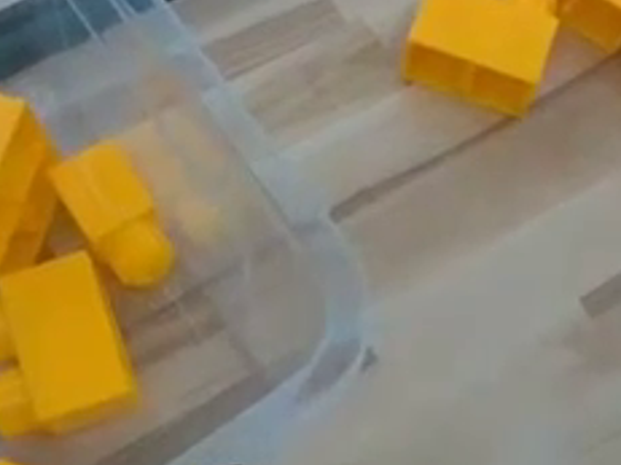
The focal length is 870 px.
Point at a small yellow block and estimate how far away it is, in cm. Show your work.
Position in the image: (479, 44)
Edge pixels: (419, 14), (546, 56)
Span in pixels = √((546 - 419)² + (56 - 14)²) = 134 px
Actual span ≈ 6.2 cm
Distance from the camera = focal length × actual span / span in pixels = 870 × 6.2 / 134 = 40.3 cm
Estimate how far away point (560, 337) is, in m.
0.40
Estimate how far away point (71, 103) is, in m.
0.41
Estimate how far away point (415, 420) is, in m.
0.39
